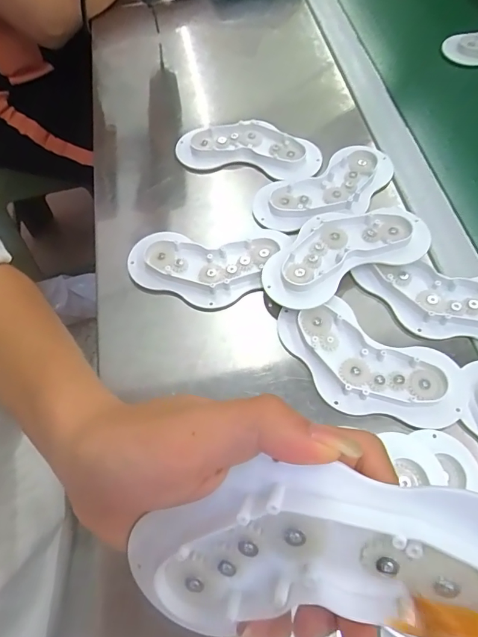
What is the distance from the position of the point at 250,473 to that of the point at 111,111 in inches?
20.31

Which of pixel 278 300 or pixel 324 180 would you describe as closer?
pixel 278 300

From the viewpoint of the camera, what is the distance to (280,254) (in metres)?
0.376

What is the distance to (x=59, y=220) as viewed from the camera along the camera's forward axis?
4.241ft

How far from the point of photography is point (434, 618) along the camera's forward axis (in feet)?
0.465

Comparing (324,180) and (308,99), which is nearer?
(324,180)

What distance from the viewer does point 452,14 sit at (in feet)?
2.328

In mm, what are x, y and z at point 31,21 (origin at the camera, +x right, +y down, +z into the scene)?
(-271, -388, 569)

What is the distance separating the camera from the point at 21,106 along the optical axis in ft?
2.353

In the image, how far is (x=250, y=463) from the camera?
15.9cm

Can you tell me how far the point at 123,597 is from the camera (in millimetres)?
373

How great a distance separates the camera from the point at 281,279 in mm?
359

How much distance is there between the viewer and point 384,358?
33.4cm

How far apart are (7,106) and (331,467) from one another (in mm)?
814

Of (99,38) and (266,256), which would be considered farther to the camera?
(99,38)

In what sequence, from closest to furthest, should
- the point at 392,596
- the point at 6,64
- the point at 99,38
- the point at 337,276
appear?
the point at 392,596, the point at 337,276, the point at 99,38, the point at 6,64

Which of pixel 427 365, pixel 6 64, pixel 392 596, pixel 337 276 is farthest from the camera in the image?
pixel 6 64

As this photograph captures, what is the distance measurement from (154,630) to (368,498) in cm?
31.9

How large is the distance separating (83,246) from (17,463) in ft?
3.396

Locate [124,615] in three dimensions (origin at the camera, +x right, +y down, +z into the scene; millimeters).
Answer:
(-97, 252, 370)

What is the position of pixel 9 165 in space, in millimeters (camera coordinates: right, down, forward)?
(-429, -286, 813)

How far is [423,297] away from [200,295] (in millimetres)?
186

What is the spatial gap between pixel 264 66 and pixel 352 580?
63.5 cm
